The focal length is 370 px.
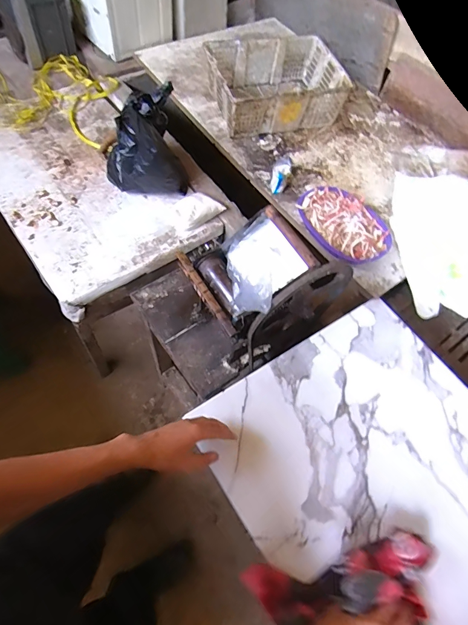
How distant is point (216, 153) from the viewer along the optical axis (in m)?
1.501

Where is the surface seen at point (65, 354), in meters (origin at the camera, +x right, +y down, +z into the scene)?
(-0.683, 0.171, 1.501)

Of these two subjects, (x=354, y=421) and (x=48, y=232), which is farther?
(x=48, y=232)

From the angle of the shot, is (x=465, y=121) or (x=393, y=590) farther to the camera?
(x=465, y=121)

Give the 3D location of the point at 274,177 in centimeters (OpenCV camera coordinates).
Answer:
(13.5, -44.6, 122.7)

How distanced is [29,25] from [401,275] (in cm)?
163.1

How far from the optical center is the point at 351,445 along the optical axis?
0.653 m

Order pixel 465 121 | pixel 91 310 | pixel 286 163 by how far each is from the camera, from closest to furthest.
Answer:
pixel 91 310, pixel 286 163, pixel 465 121

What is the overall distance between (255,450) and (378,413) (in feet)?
0.798

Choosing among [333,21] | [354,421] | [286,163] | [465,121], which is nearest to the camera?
[354,421]

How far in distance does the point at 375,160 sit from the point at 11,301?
5.096 feet

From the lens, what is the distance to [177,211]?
1.139 m

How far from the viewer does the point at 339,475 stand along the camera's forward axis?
629mm

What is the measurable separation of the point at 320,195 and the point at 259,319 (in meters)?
0.619

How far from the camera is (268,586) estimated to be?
0.535 meters

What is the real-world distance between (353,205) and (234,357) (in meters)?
0.617

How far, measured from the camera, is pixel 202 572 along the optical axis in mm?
1272

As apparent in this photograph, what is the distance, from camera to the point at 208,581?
49.87 inches

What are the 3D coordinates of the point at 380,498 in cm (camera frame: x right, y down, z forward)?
(24.4, 31.0, 61.8)

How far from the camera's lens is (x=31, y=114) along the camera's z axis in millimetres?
1344

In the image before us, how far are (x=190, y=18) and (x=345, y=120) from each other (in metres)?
0.805

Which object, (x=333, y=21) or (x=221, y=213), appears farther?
(x=333, y=21)

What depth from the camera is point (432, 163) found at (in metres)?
1.352
